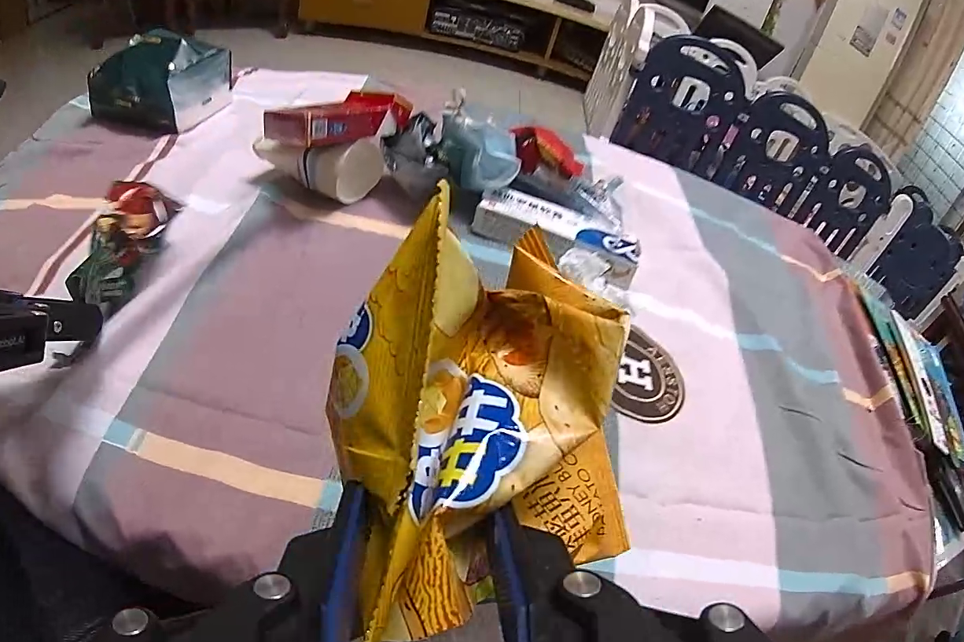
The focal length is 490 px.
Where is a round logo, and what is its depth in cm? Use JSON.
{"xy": [647, 392], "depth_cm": 30.0}
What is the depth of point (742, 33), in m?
1.62
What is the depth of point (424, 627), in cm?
10.6
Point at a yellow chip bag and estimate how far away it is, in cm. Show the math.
Pixel: (468, 396)
Edges: (329, 420), (601, 422)
Span in the image = sqrt((601 - 329)^2 + (422 - 420)^2) = 272 px
Actual span: about 6.8 cm
Distance from the camera = focal length * actual span / span in the image = 490 * 6.8 / 272 = 12.2 cm
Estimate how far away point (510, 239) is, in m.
0.36
